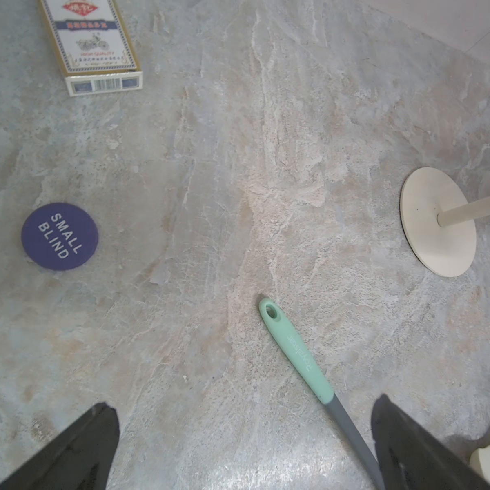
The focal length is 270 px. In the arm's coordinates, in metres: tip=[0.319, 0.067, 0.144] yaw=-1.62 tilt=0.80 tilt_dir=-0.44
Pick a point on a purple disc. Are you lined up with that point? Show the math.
Purple disc: pixel (59, 235)
Going straight down, the gripper lands at: (184, 368)
Gap right in the image ≈ -0.095 m
Gap up in the image ≈ 0.089 m
Image right, in the arm's axes = (cos(yaw), sin(yaw)) = (cos(-1.62), sin(-1.62)) = (-0.049, -0.999)
Image up, in the arm's axes = (-sin(yaw), cos(yaw)) = (0.999, -0.049)
Move = gap right * image right + gap up * image up = -0.095 * (-0.049, -0.999) + 0.089 * (0.999, -0.049) = (0.094, 0.091) m
Target = tip + move = (0.319, 0.067) + (0.094, 0.091) = (0.413, 0.158) m
Length of the move = sqrt(0.094^2 + 0.091^2) = 0.131 m
Lined up (within 0.02 m)? 0.131 >= 0.02, so no
